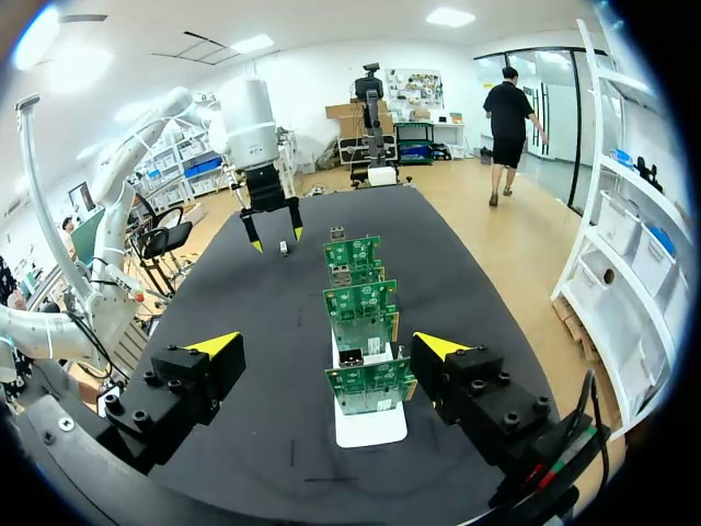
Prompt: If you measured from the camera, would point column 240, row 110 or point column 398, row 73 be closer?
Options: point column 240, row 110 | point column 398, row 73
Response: point column 240, row 110

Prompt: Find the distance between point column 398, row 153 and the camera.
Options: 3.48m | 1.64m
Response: 3.48m

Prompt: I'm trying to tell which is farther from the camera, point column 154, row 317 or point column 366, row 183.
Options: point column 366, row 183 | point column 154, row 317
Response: point column 366, row 183

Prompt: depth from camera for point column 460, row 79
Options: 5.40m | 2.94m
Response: 2.94m

